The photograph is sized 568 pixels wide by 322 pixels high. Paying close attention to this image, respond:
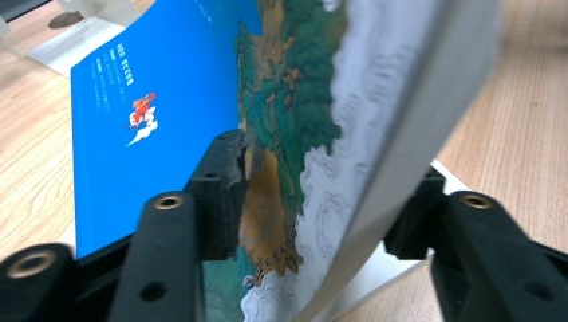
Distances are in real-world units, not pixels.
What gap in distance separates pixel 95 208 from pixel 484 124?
24.1 centimetres

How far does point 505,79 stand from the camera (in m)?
0.199

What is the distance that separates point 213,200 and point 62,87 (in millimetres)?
271

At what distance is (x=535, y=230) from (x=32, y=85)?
394mm

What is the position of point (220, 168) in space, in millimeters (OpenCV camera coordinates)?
(-18, 2, 83)

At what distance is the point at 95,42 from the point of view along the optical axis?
30.6cm

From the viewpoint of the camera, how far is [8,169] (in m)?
0.204

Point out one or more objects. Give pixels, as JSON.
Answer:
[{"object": "blue cover", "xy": [166, 121]}]

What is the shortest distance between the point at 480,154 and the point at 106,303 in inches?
7.26

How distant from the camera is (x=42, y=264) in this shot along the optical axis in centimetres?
5.6

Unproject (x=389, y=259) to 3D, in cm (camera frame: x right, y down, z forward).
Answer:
(4.9, 4.6, 13.5)

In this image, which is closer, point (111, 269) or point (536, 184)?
point (111, 269)

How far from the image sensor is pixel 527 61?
20.8cm

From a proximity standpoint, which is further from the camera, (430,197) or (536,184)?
(536,184)

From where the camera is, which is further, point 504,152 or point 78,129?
point 78,129

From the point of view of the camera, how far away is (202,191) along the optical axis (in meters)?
0.077

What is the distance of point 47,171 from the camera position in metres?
0.199

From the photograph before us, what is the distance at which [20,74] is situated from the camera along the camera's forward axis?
0.287 metres
